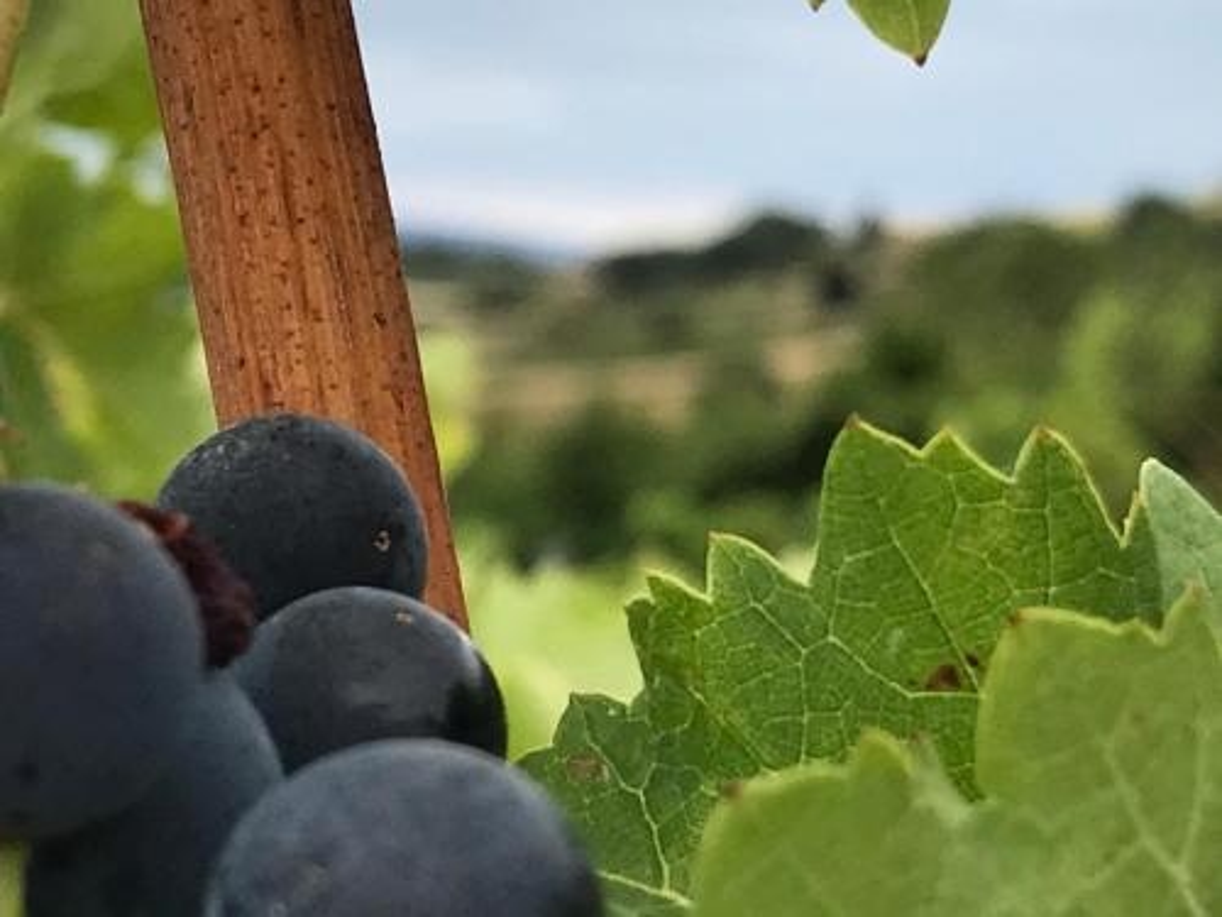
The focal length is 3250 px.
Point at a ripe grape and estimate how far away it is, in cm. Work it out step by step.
Position in the image: (367, 676)
Edges: (238, 661), (499, 693)
Size in the image = sqrt((499 - 238)^2 + (693 - 661)^2) = 263 px
True size ≈ 1.4 cm
Depth = focal length * true size / size in the image = 3250 * 1.4 / 263 = 17.3 cm
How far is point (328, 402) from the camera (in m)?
0.20
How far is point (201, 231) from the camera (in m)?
0.21
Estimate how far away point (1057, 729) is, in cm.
16.1
